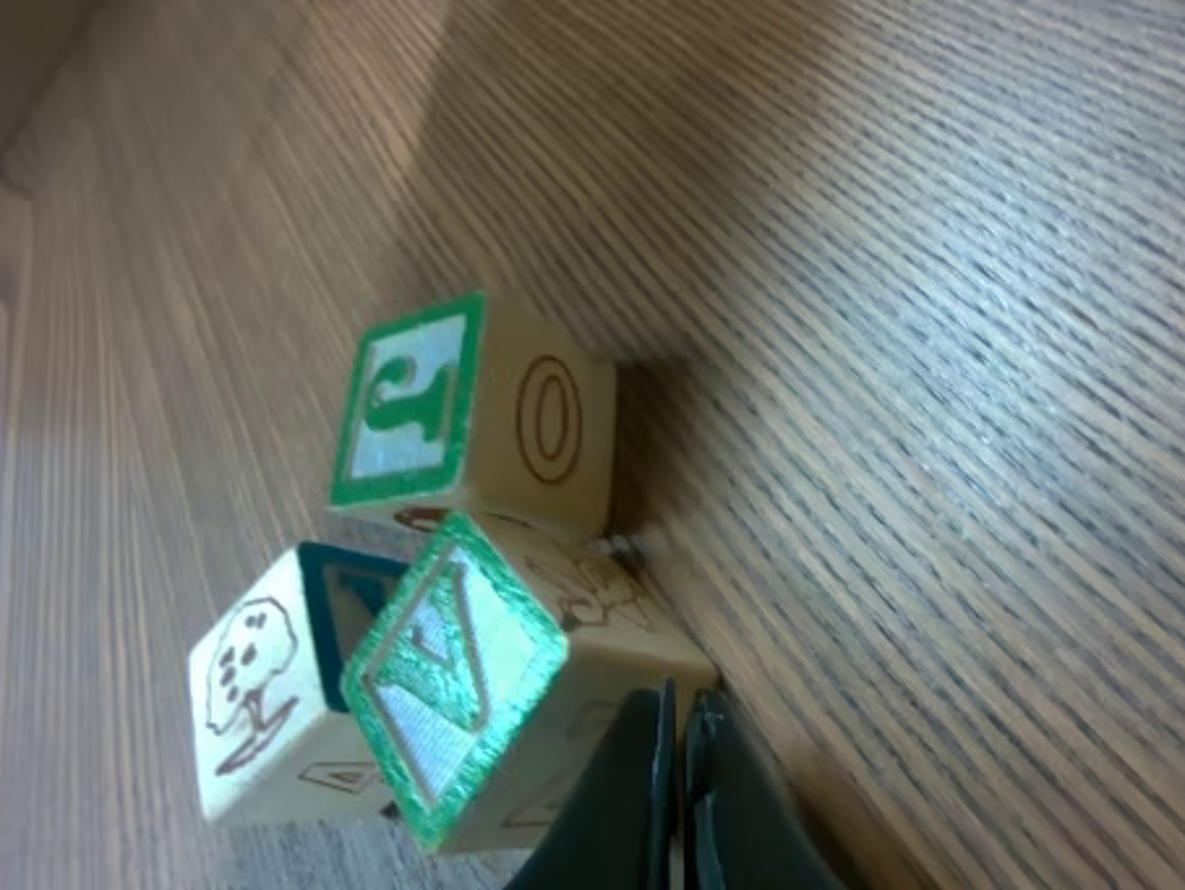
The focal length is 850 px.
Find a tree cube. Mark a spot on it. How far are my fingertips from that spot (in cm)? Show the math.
Where the fingertips would meet: pixel (676, 728), depth ≈ 9.5 cm
Tree cube: pixel (283, 760), depth ≈ 11.4 cm
Forward = object depth − fingertip depth = 11.4 − 9.5 = 1.9 cm
Right of the fingertips ≈ -5.3 cm
Down from the fingertips ≈ 1.2 cm
Straight-line distance = √(forward² + right² + down²) = √(1.9² + (-5.3)² + 1.2²) = 5.8 cm
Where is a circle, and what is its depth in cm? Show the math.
Location: (549, 398)
Edge pixels: (549, 356), (549, 484)
Span in pixels = 484 − 356 = 128 px
Physical span ≈ 1.9 cm
Depth = focal length × physical span ÷ span in pixels = 850 × 1.9 ÷ 128 = 12.6 cm
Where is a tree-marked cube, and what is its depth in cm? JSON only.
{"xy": [520, 632], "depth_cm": 9.4}
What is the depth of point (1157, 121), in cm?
10.1
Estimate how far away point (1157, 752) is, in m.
0.082
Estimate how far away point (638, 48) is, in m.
0.165
